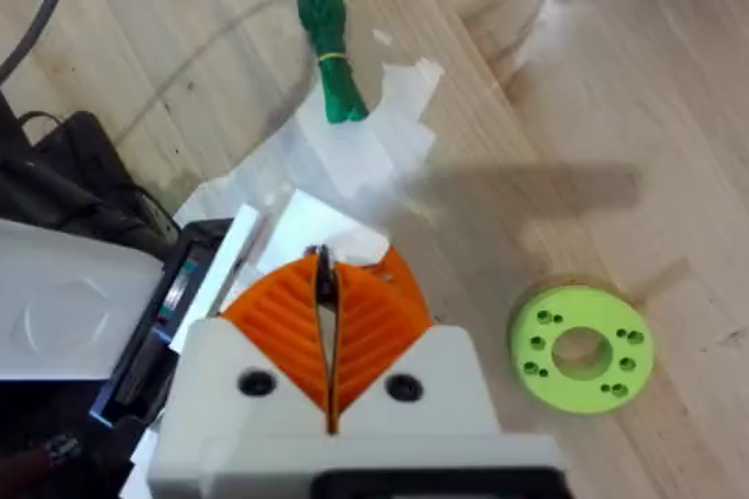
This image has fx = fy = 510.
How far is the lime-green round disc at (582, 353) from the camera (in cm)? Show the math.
True size ≈ 8.9 cm
Opposite edges: (582, 286), (582, 412)
Size in the image = 412 − 286 = 126 px
Depth = focal length × true size ÷ size in the image = 510 × 8.9 ÷ 126 = 36.0 cm
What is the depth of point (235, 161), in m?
0.411
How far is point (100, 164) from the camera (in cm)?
42.9
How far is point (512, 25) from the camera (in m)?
0.349
